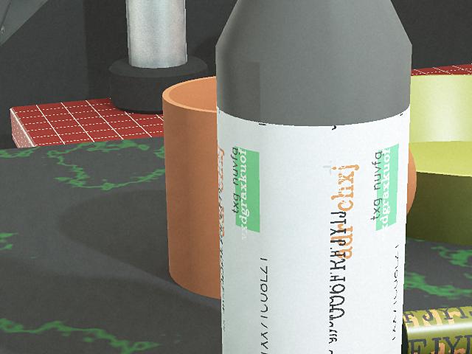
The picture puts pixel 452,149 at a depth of 26.5 inches.
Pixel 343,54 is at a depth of 11.8 inches.
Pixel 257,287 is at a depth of 12.9 inches.
